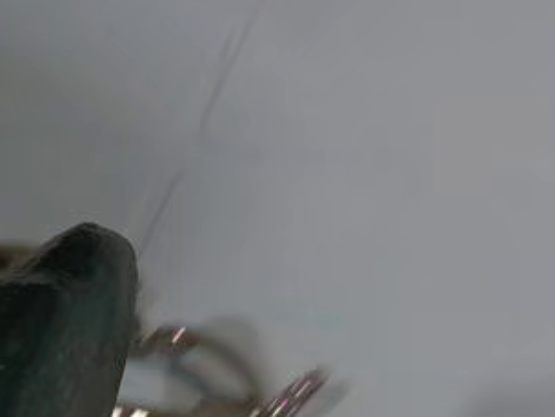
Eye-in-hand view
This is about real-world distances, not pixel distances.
**How far apart, point to point, are the spot at pixel [490, 350] and the spot at pixel [403, 388]? A rough figure will do. Tell me briefly.**
Roughly 2 cm.

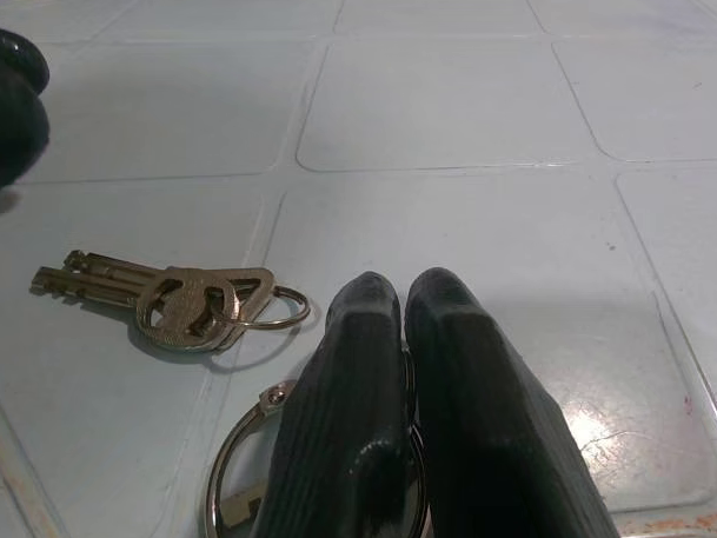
**How far apart, point to point, are the spot at pixel [185, 252] and the spot at pixel [60, 186]? A rough figure will do. Tell me briefly.**
Roughly 6 cm.

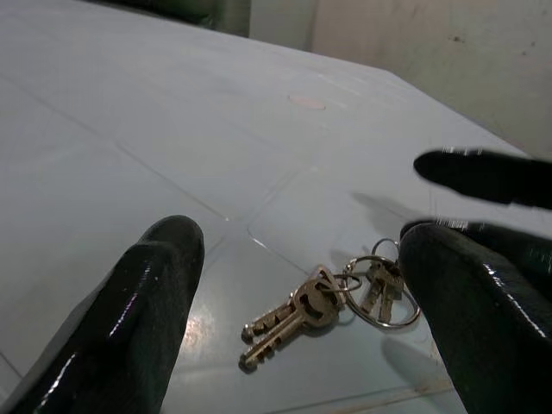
**How far apart, point to point, are the spot at pixel [425, 97] and the keys @ [314, 307]? A rough figure will do. Tell me briefly.**
Roughly 75 cm.

